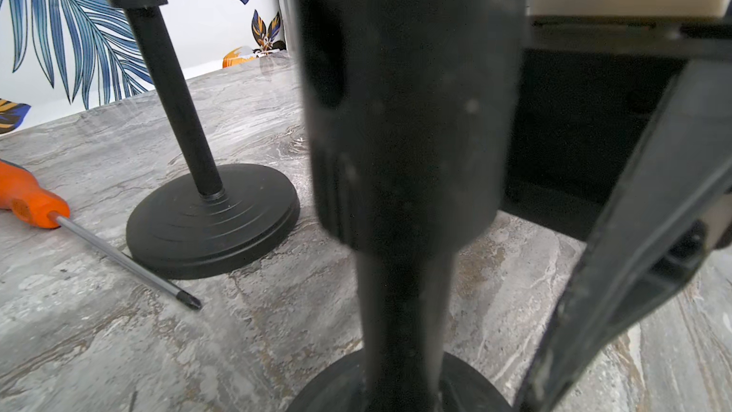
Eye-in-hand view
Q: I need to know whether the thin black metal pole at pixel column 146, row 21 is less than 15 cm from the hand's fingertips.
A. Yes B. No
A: B
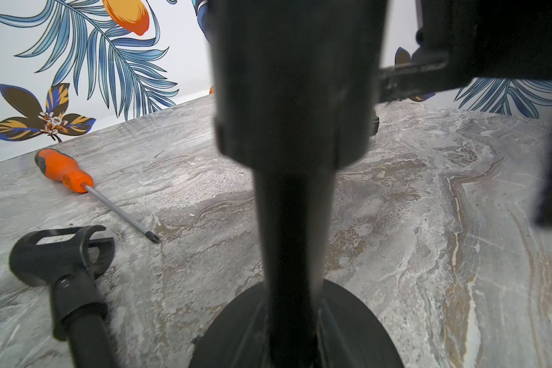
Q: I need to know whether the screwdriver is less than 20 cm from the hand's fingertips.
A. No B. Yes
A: A
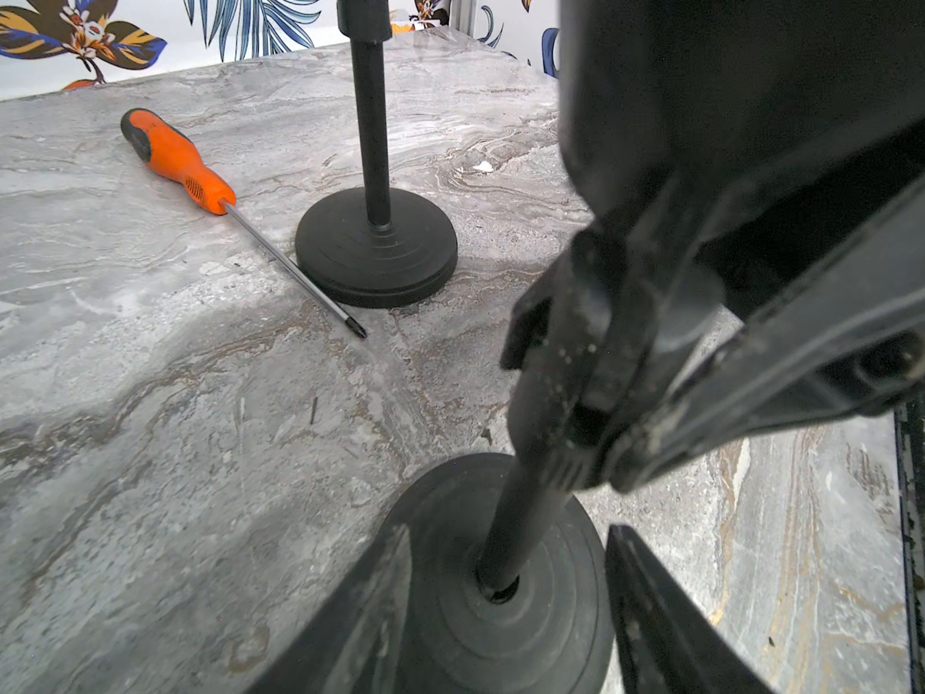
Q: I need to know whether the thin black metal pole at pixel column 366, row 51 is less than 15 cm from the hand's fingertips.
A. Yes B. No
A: B
